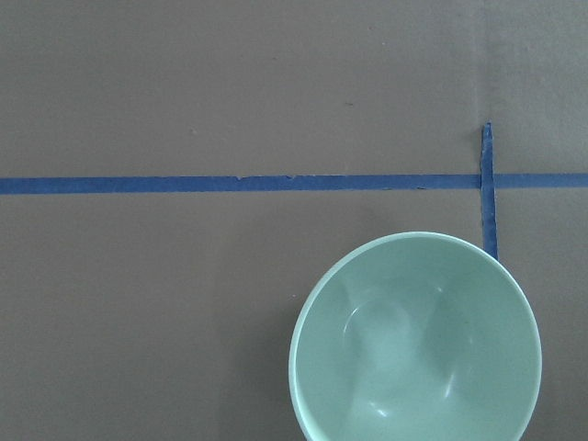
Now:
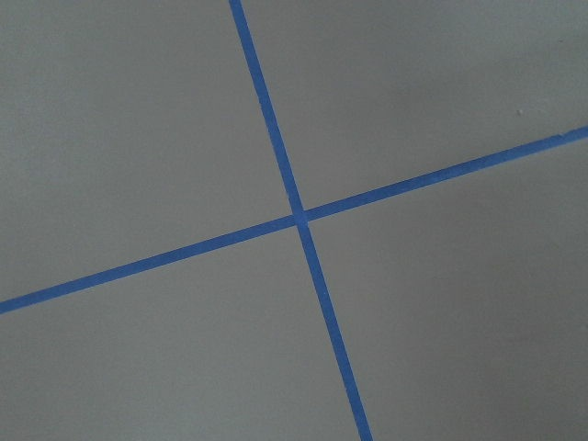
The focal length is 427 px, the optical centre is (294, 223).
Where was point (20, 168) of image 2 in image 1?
out of view
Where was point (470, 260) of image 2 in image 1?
[58, 316]
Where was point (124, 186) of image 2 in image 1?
out of view
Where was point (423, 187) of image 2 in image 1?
[21, 194]
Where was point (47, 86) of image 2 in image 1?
out of view
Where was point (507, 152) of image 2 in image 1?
[158, 179]
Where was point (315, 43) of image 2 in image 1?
out of view
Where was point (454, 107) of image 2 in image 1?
[102, 98]
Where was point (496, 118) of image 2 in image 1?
[157, 129]
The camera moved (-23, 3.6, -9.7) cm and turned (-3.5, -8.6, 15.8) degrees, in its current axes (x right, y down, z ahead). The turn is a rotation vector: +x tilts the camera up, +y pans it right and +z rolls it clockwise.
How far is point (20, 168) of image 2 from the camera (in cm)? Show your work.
Match in image 1: out of view, so can't triangulate
Depth by eye ≈ 37.4 cm
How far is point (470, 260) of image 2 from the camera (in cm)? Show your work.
Match in image 1: (58, 316)
Lens distortion: small
Without the rotation = (58, 316) rotated by (3.5, 8.6, -15.8) degrees = (165, 332)
Disparity in x = 165 − 470 = -305 px
Pixels from centre = 165 − 294 = -129 px
Depth = (focal length × move right − pixels from centre × move ahead) ÷ disparity = (427 × (-23) − (-129) × (-9.7)) ÷ (-305) = (-9821 − 1251.3) ÷ (-305) = -11072.3 ÷ (-305) = 36.3 cm
